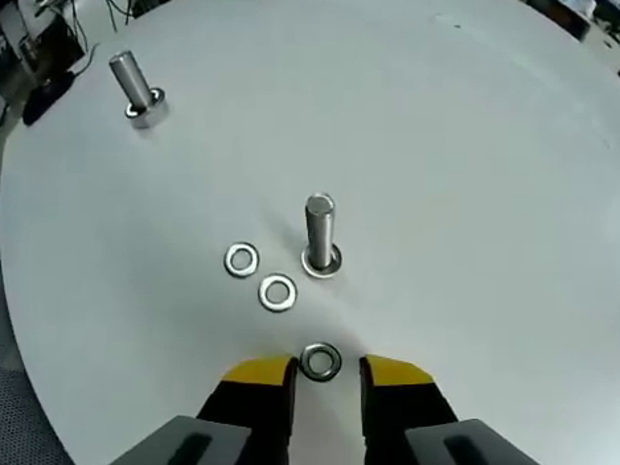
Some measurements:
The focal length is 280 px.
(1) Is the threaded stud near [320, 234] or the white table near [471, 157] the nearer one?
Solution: The threaded stud is closer.
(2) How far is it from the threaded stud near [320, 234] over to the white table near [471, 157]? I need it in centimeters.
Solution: Straight line: 13.7 centimeters.
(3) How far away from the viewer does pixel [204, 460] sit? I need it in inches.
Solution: 1.8 inches, roughly.
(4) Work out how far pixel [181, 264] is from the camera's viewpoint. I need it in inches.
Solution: I'd say 5.6 inches.
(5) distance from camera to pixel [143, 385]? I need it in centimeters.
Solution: The camera is 11.6 centimeters from pixel [143, 385].
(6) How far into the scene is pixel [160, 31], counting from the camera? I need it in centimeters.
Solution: 27.8 centimeters or so.
